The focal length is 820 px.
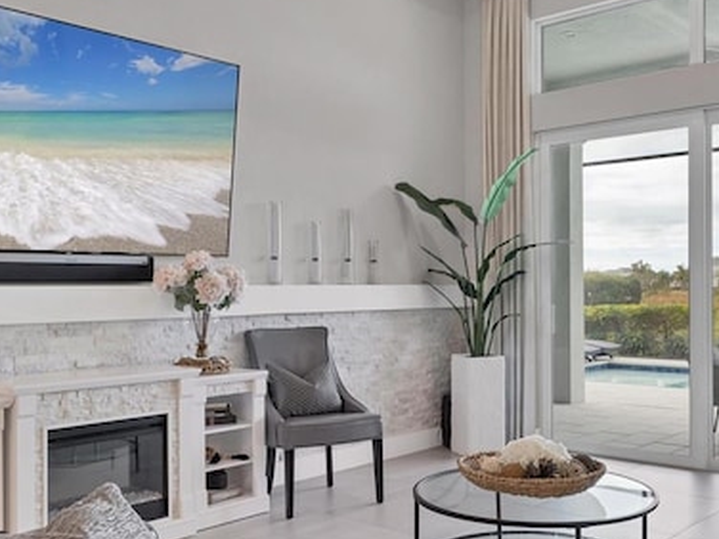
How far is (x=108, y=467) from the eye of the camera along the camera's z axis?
13.0ft

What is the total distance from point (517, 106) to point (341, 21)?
1.51 meters

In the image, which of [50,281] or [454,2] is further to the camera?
[454,2]

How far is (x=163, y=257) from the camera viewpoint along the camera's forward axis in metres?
4.65

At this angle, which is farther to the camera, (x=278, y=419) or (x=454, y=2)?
(x=454, y=2)

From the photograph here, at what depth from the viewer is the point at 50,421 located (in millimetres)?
3672

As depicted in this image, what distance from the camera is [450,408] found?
20.5 ft

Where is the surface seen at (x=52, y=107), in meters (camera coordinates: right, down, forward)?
(-1.49, -0.78, 4.15)

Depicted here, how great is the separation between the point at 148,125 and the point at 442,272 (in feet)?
8.29

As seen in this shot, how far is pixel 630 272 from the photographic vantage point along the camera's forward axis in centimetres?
583

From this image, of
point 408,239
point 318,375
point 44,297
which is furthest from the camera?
point 408,239

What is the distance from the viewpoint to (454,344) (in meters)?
6.54

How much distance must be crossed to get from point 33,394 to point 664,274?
13.5 ft

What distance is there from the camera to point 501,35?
644 cm

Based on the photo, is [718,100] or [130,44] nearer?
[130,44]

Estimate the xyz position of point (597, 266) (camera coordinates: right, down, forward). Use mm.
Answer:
(1758, -20, 6021)

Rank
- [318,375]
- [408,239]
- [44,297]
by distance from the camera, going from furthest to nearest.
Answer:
[408,239], [318,375], [44,297]

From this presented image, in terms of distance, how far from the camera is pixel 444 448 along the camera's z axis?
6213 millimetres

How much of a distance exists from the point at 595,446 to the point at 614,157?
2.12m

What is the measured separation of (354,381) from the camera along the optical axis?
18.6 feet

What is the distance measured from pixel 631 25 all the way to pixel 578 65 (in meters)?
0.46

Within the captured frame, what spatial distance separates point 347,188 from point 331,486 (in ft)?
6.66

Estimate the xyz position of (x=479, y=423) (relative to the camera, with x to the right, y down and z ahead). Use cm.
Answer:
(86, 111, 587)
